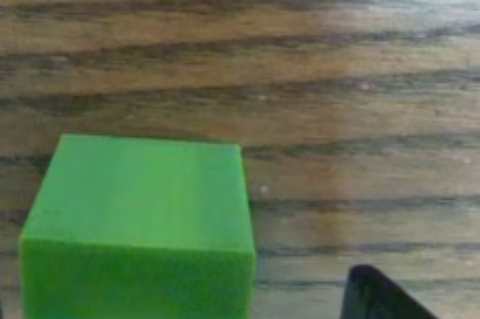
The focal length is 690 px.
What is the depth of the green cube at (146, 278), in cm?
7.8
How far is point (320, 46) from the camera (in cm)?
9.2
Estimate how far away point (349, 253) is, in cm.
10.4
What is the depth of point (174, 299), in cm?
7.7
